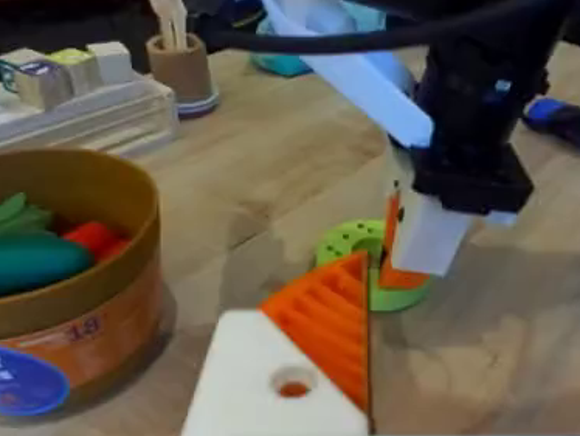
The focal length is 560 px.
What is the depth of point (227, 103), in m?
0.638
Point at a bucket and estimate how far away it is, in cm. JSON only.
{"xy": [34, 349], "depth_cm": 26.7}
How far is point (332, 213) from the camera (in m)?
0.488
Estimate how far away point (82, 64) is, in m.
0.497
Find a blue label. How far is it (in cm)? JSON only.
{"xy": [6, 380], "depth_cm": 27.6}
